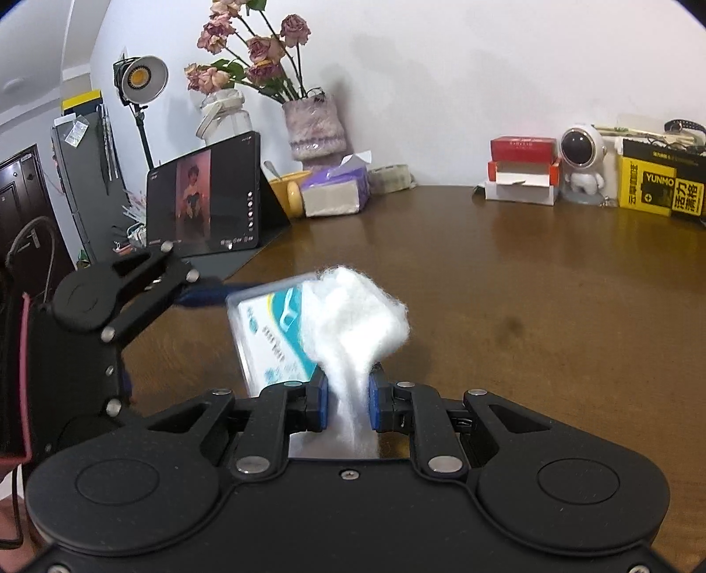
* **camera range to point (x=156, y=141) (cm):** 136.4
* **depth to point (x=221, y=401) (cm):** 8.0
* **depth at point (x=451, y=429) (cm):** 6.9
